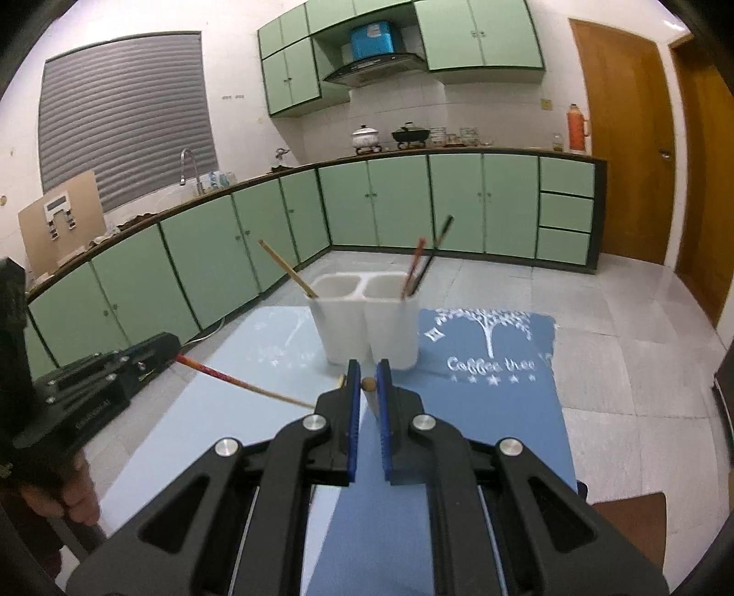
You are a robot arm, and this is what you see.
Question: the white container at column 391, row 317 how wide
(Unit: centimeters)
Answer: approx. 6.7 cm

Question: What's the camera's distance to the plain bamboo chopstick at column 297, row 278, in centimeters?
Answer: approx. 35.3 cm

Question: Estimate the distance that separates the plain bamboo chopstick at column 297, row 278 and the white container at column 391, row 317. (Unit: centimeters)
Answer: approx. 12.9 cm

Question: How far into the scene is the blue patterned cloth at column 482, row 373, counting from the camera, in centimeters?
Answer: approx. 36.1 cm

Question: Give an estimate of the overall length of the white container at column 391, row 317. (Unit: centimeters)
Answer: approx. 13.9 cm

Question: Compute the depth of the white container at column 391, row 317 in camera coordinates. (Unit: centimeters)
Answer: approx. 34.8 cm

